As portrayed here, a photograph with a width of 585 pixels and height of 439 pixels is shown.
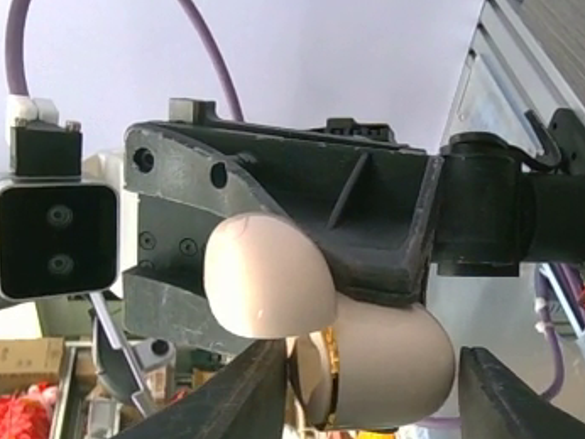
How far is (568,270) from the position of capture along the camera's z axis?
0.484m

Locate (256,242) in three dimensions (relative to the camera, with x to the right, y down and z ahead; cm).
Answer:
(-0.6, 0.4, 12.4)

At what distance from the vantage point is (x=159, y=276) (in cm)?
22.7

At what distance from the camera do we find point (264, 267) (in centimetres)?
12.0

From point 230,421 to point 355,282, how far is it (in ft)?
0.164

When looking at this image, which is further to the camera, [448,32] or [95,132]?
[95,132]

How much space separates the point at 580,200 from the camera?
41.3 centimetres

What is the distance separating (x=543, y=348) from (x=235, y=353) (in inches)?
15.33

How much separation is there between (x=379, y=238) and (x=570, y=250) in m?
0.310

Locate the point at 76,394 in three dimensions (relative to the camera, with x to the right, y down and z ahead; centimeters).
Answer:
(-125.5, 103.4, 400.0)

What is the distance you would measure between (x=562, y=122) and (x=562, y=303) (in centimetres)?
13.9

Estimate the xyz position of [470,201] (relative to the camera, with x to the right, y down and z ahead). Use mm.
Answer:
(105, -10, 384)

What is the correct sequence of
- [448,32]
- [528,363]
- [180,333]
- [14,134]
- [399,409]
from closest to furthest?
1. [399,409]
2. [180,333]
3. [14,134]
4. [528,363]
5. [448,32]

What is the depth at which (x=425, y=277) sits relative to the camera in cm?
15.1

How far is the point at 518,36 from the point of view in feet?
1.921

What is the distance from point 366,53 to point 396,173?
52.3cm

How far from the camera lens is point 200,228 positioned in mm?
230

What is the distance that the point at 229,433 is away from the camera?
8.9 cm

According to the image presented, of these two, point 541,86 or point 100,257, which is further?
point 541,86

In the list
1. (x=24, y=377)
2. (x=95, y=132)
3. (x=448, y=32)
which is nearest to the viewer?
(x=448, y=32)

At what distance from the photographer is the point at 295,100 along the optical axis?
2.390 feet

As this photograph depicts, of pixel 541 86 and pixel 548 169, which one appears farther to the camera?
pixel 541 86

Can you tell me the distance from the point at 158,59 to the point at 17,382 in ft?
12.550
